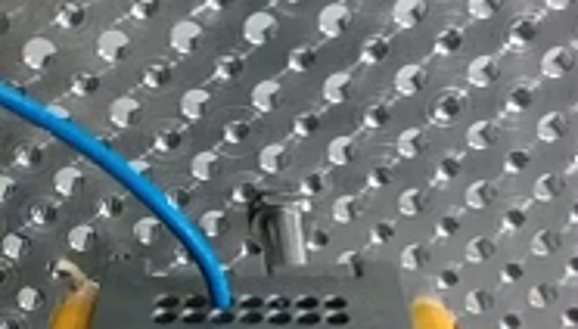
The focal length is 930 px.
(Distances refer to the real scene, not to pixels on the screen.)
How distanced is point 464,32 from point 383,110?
0.031 m

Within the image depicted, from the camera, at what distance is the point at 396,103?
0.267 meters

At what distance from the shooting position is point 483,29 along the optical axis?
10.16 inches

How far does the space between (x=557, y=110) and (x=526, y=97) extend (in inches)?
0.39

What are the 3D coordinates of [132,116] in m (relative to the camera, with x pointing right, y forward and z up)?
(-0.044, 0.262, 0.014)

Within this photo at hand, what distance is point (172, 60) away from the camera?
0.255m

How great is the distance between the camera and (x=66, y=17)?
248 millimetres

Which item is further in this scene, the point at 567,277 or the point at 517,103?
the point at 567,277

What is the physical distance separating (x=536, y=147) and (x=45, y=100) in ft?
0.465

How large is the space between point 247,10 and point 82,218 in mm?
81

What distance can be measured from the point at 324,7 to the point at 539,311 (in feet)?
0.418

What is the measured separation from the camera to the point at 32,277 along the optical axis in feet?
0.936

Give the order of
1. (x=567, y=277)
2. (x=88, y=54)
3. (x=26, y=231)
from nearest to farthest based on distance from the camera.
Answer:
(x=88, y=54) < (x=26, y=231) < (x=567, y=277)

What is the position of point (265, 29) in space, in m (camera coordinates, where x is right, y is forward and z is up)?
(-0.006, 0.254, 0.037)

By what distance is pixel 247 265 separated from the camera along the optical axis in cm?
29.0

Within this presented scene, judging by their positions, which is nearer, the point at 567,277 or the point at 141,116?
the point at 141,116

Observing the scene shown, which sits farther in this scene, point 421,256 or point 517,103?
point 421,256

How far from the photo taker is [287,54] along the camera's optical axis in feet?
0.844

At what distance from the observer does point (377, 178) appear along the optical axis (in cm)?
28.0

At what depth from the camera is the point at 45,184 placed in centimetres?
27.0

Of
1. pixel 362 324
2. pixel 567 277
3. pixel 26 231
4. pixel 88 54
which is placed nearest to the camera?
pixel 362 324

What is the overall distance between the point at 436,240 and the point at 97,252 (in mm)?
104

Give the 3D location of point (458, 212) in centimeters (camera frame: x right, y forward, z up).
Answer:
(5.1, 28.6, -1.5)
